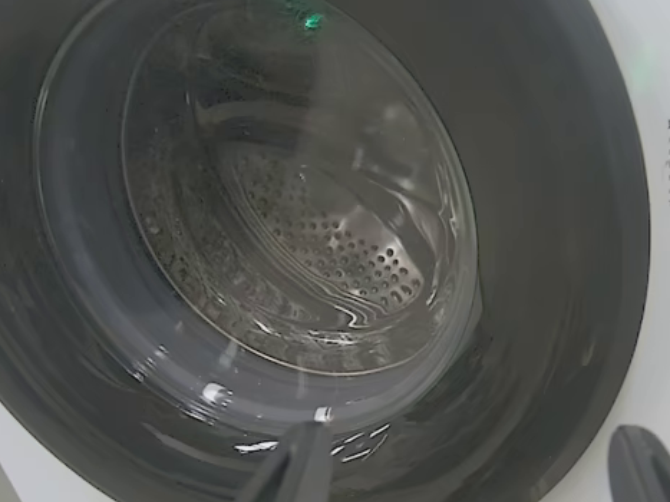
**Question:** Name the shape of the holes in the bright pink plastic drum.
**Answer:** Round, but the drum is silvery metal.

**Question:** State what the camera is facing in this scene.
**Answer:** It is facing the front of a white laundry appliance with a round glass door.

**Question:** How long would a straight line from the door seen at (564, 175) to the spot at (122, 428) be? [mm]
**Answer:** The segment joining the door seen at (564, 175) and the spot at (122, 428) has a length of 369 millimetres.

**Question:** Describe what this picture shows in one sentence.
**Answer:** A close view of the round, dark-rimmed glass door of a white front-loading washing machine or dryer, with a perforated metal drum visible inside and gripper fingertips at the bottom edge.

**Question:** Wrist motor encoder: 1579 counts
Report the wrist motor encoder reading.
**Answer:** The wrist motor encoder reads 1579 counts.

